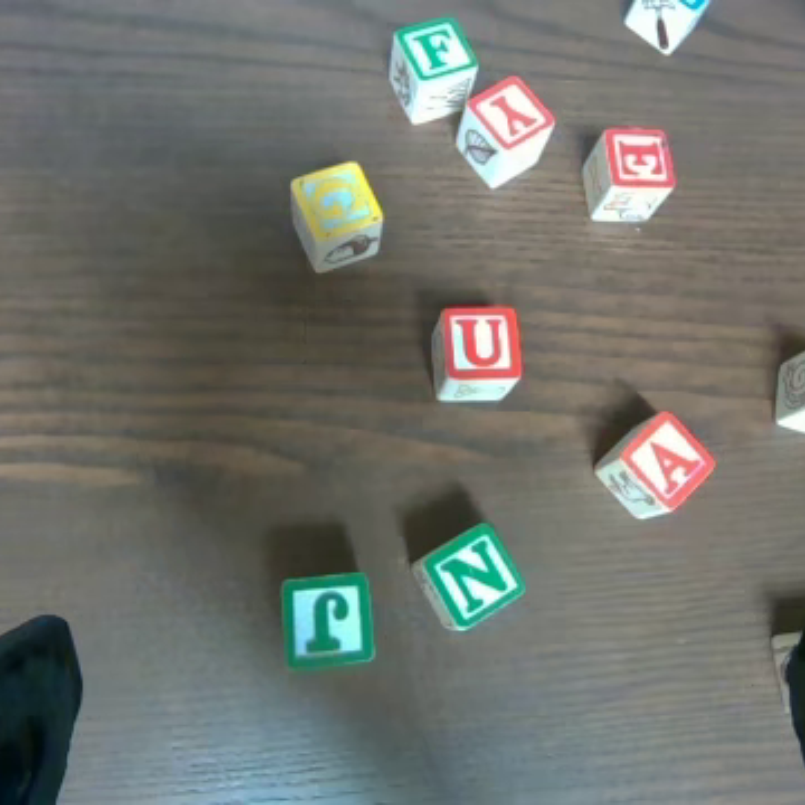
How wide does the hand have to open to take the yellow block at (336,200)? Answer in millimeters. My estimate is 29 mm.
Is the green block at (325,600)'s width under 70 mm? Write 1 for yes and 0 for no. 1
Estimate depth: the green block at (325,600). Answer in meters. 0.253 m or so.
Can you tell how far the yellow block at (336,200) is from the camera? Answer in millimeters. 296 mm or so.
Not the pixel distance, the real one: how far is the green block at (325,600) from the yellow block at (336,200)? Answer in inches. 6.2 in or so.
